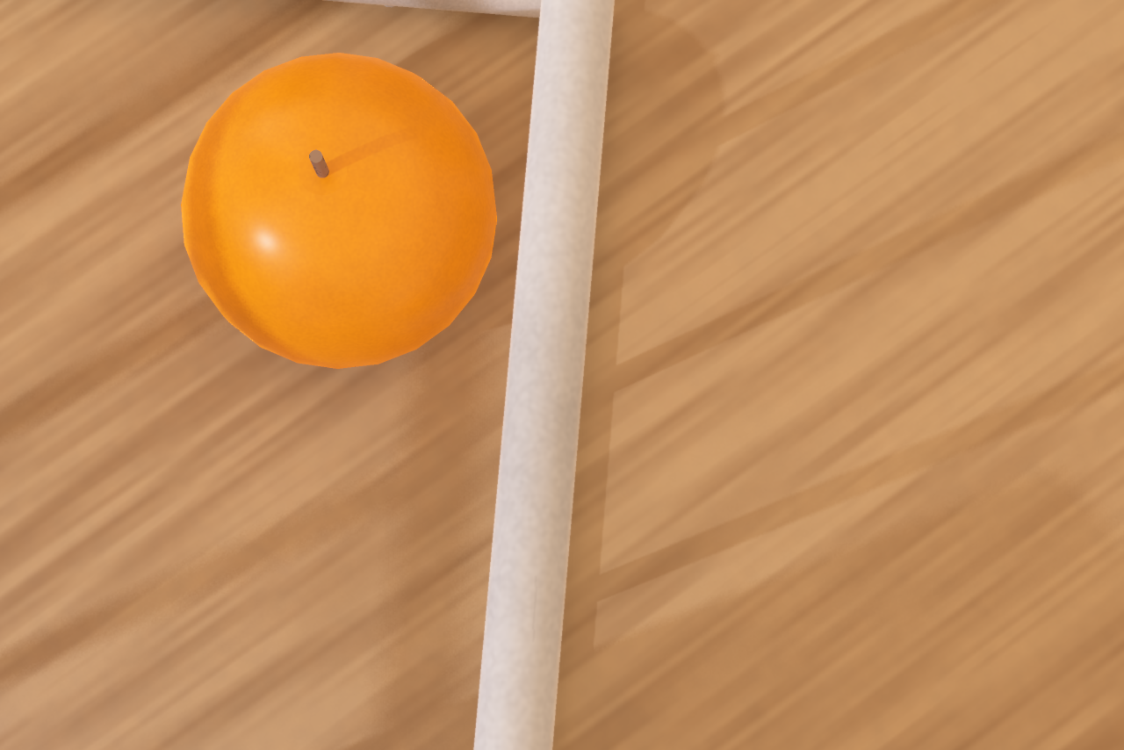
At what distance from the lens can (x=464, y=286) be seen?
1.201 feet

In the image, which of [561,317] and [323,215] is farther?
[323,215]

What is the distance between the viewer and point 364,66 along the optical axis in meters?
0.361

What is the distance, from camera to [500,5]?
0.407 m

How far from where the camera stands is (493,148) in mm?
409

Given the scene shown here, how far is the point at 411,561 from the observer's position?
39.3 cm

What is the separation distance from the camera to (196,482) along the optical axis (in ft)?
1.298

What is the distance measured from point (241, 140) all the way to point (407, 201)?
0.034m

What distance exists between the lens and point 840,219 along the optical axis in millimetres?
406

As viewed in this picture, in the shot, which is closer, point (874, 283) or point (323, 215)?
point (323, 215)

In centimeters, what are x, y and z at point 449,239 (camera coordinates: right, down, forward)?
(-2.2, -2.7, 35.5)

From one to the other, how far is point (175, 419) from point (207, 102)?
0.073 metres

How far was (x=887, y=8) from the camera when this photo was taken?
415mm

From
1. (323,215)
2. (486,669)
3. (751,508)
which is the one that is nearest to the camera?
(486,669)

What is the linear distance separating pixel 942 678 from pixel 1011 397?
0.063 metres

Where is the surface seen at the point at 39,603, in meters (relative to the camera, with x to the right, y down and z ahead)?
(-0.113, 0.049, 0.391)

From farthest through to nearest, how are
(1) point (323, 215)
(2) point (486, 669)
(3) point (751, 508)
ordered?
(3) point (751, 508) > (1) point (323, 215) > (2) point (486, 669)

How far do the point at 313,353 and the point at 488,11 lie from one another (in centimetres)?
9.6

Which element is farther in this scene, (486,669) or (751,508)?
(751,508)

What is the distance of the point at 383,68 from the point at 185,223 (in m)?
0.050

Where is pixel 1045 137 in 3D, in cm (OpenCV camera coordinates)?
(10.9, -5.4, 41.0)

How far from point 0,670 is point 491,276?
136mm

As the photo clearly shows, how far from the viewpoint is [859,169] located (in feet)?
1.340
